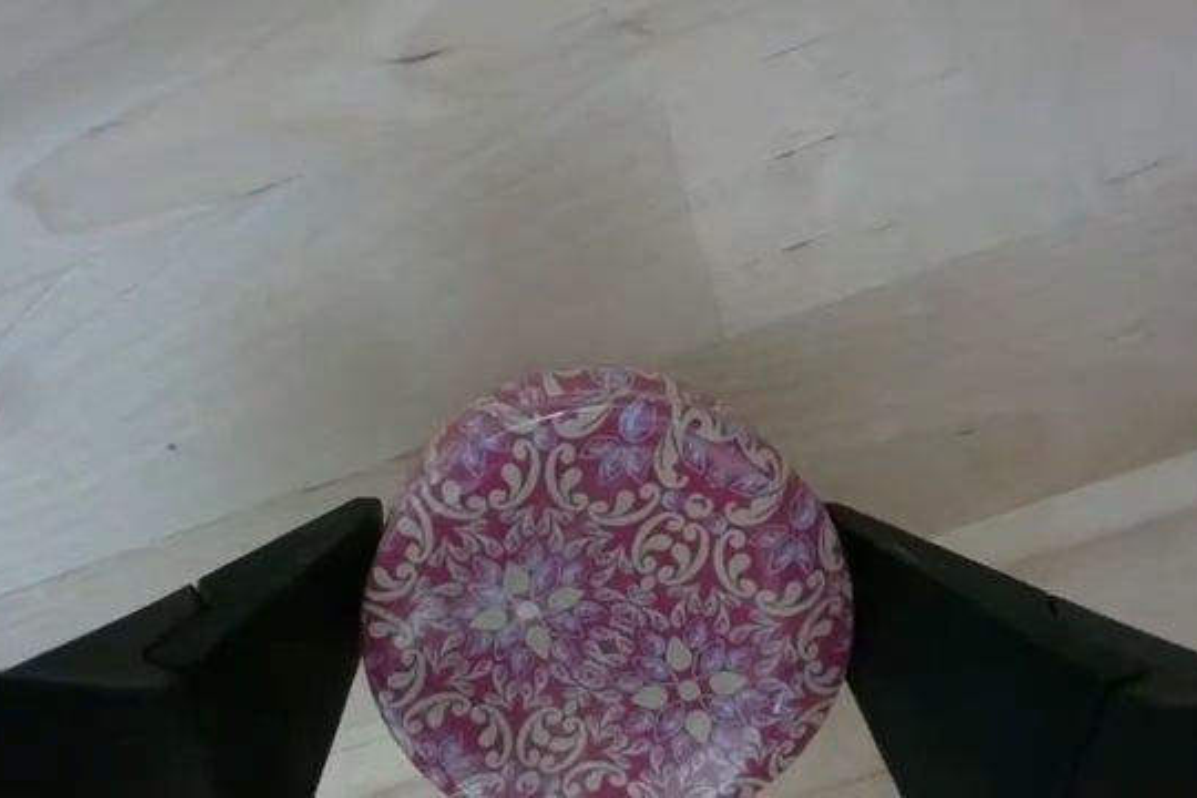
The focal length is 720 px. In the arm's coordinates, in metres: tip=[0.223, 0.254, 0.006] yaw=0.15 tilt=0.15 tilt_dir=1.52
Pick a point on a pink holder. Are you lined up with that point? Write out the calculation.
Pink holder: pixel (610, 610)
Where the gripper would land: (591, 531)
Gap right in the image ~ 0.000 m
Gap up in the image ~ -0.001 m
Image right, in the arm's axes = (cos(yaw), sin(yaw)) = (cos(0.15), sin(0.15)) = (0.989, 0.149)
Image up, in the arm's axes = (-sin(yaw), cos(yaw)) = (-0.149, 0.989)
Move = gap right * image right + gap up * image up = 0.000 * (0.989, 0.149) + (-0.001) * (-0.149, 0.989) = (0.000, -0.001) m
New position = tip + move = (0.223, 0.254) + (0.000, -0.001) = (0.223, 0.253) m
Distance to move = sqrt(0.000**2 + (-0.001)**2) = 0.001 m
Lined up (within 0.02 m)? 0.001 < 0.02, so yes
